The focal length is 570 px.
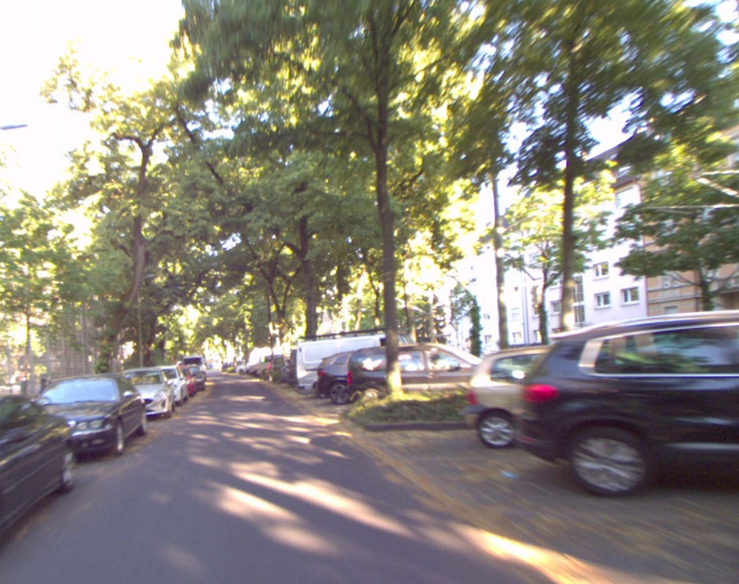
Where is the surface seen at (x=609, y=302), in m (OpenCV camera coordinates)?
(20.13, 1.34, 57.56)

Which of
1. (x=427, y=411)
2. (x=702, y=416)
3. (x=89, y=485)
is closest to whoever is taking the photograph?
(x=702, y=416)

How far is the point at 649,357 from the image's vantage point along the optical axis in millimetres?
6021

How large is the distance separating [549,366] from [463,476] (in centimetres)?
213

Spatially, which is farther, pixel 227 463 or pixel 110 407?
pixel 110 407

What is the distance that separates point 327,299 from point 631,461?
4714 cm

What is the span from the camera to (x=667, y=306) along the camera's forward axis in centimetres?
5076

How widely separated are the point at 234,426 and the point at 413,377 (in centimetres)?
451

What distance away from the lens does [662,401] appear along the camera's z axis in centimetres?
579

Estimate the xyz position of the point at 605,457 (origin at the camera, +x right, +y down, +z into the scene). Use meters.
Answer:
(2.11, 1.58, 5.87)

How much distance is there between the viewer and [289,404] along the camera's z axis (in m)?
19.5

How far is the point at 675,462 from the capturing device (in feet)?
18.5

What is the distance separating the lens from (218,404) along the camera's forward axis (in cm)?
2000

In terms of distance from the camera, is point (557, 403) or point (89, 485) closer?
point (557, 403)

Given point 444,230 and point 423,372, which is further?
point 444,230

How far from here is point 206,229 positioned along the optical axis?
22.8 metres

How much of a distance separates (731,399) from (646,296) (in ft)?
167

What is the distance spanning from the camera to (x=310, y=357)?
20542 mm

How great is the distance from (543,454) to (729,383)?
1.60 metres

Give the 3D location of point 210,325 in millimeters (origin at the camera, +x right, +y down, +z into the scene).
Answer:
(-21761, 4272, 74526)

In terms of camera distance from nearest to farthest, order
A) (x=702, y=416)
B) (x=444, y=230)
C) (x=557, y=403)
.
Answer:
1. (x=702, y=416)
2. (x=557, y=403)
3. (x=444, y=230)

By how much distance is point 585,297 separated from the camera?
2359 inches

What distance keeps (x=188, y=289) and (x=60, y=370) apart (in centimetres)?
1469
